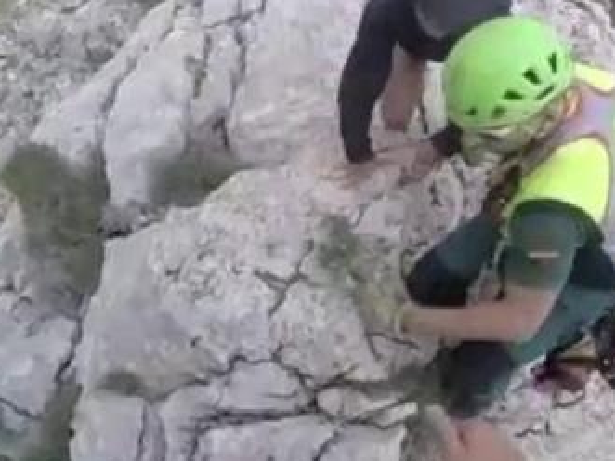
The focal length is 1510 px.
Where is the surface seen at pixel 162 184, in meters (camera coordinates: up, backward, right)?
(0.17, -5.80, -0.55)

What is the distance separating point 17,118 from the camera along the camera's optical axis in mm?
6429

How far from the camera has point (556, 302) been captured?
4.82 metres

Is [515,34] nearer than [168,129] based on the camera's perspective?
Yes

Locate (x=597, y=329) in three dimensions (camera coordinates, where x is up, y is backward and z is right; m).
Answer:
(-0.36, -5.41, 1.04)

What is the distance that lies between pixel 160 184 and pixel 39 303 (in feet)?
2.27

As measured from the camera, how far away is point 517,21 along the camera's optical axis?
438cm

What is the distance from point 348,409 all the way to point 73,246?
127 cm

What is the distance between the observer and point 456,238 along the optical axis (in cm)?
502

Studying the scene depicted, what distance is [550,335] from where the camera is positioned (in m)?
5.07

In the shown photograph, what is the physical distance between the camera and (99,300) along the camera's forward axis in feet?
18.9

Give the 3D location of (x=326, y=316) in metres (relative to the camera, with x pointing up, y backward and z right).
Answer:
(-0.31, -5.50, 0.07)

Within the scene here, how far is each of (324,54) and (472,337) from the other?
1.43 meters

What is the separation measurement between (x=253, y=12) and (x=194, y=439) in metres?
1.65

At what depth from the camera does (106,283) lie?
576 cm

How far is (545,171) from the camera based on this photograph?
4476 mm

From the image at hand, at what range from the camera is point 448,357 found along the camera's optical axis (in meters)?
5.40

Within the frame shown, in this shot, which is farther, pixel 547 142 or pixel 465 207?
pixel 465 207

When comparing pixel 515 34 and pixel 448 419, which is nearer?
pixel 515 34

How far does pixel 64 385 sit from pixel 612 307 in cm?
217

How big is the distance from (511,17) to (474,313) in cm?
94
